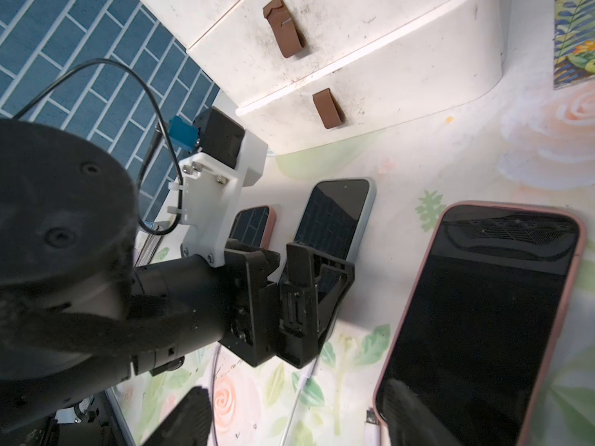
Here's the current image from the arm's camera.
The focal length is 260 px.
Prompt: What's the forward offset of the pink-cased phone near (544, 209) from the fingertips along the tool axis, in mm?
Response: 88 mm more.

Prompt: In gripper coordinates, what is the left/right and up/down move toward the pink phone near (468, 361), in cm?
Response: To center the pink phone near (468, 361) on the tool axis, the gripper moves 10.3 cm to the right and 3.8 cm down.

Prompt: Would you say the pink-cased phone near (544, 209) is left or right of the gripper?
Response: From what I can see, right.

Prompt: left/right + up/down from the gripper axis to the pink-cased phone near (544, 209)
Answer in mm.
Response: You'd move 150 mm to the right and 35 mm up.

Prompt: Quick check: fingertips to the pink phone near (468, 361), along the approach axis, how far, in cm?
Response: That'd be 4.7 cm.

